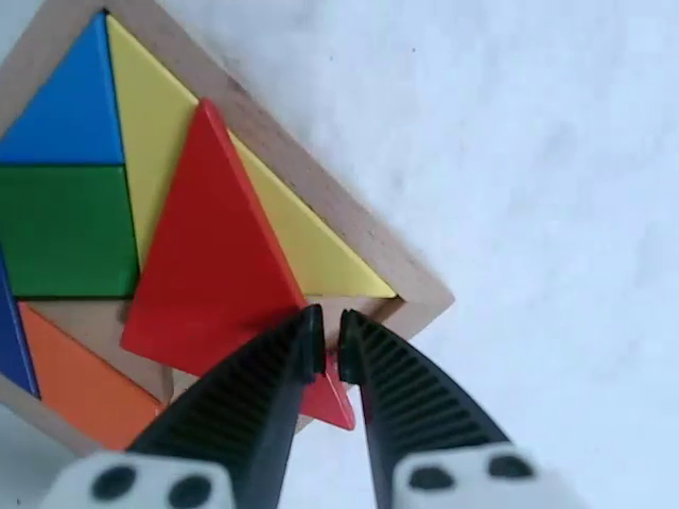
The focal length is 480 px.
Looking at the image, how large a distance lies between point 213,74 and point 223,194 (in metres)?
0.027

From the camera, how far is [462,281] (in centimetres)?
13.5

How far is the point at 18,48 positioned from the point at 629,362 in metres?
0.181

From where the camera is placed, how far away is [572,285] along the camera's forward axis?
0.134 m

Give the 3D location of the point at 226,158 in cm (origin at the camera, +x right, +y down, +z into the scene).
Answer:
(-2.9, -2.3, 11.2)

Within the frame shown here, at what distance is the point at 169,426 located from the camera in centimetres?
8.6

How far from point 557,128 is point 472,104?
2.2 cm

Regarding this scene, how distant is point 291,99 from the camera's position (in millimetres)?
119

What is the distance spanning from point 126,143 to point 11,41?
40 millimetres

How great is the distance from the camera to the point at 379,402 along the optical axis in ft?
0.305

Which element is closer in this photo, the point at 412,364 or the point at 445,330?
the point at 412,364

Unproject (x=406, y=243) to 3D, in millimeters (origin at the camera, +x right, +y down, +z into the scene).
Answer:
(15, -3, 131)

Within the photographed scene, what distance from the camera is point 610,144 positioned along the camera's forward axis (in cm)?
12.1

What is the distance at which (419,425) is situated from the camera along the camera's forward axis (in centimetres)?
8.7

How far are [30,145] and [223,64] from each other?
0.165ft

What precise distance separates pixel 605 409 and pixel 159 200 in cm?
14.3

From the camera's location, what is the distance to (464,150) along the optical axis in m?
0.122

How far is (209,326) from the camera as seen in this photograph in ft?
0.421

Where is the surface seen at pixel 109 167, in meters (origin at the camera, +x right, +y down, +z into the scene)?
(-0.058, -0.021, 0.116)
